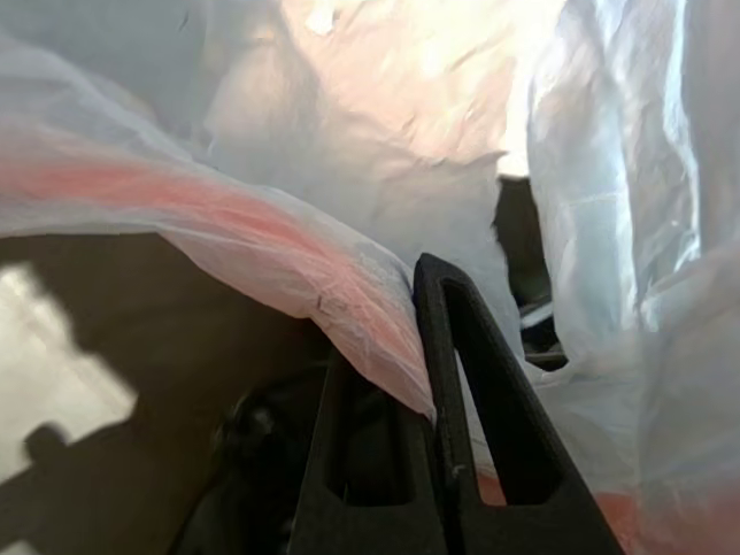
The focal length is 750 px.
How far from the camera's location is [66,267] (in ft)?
1.53

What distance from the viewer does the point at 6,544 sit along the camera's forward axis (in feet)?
1.80

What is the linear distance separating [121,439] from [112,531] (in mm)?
91

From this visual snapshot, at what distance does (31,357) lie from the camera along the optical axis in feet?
1.60

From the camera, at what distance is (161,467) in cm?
56.0

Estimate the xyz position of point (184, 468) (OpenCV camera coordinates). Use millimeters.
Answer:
(-144, 147, 565)

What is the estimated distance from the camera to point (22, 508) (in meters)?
0.54

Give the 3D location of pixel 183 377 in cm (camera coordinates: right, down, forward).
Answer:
(-13.5, 7.2, 52.9)

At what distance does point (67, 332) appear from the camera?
48.6 centimetres

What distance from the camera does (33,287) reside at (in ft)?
1.53

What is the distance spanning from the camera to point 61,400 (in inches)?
20.00

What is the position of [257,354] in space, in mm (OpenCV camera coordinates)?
(-83, 56, 540)

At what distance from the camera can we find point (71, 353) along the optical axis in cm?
49.4
